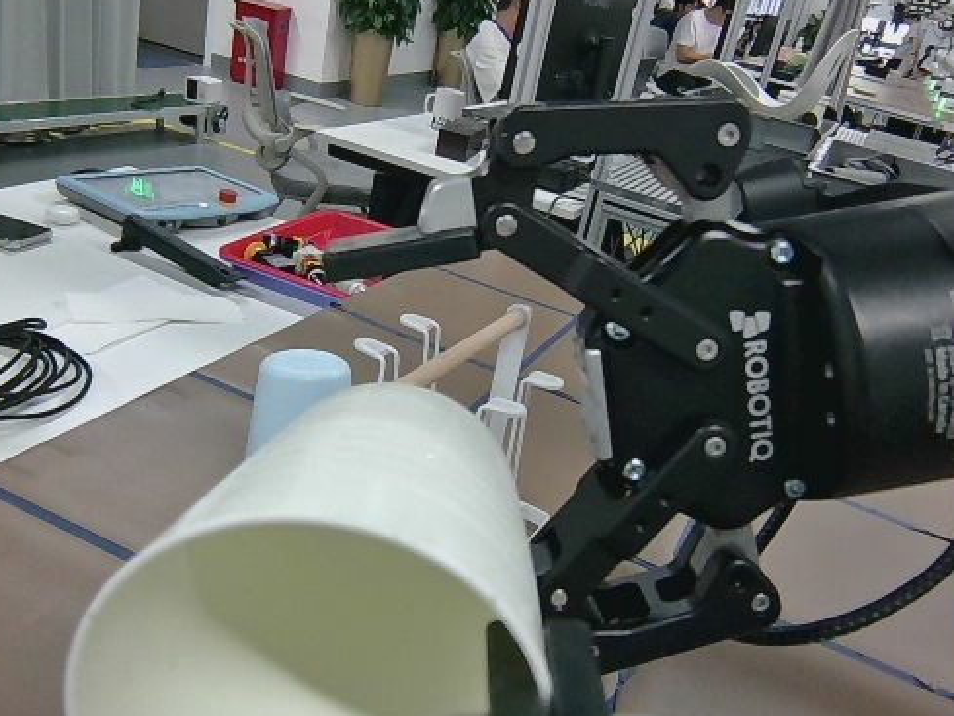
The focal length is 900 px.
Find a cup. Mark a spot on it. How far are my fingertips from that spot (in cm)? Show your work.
Where the fingertips would meet: pixel (551, 677), depth ~ 16.0 cm
Cup: pixel (305, 617), depth ~ 20.2 cm
Ahead = object depth - fingertip depth = 20.2 - 16.0 = 4.2 cm
Right of the fingertips ~ -5.2 cm
Down from the fingertips ~ 0.2 cm
Distance = sqrt(ahead**2 + right**2 + down**2) = sqrt(4.2**2 + (-5.2)**2 + 0.2**2) = 6.7 cm
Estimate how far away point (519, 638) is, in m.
0.138
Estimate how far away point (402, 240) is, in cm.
21.3
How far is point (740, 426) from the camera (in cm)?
23.1
